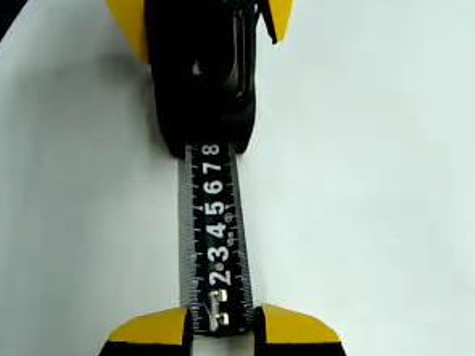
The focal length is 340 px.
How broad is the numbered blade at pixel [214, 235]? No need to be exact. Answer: The numbered blade at pixel [214, 235] is roughly 1 in across.
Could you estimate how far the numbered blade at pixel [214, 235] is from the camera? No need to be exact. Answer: The distance between the lens and the numbered blade at pixel [214, 235] is 5 in.
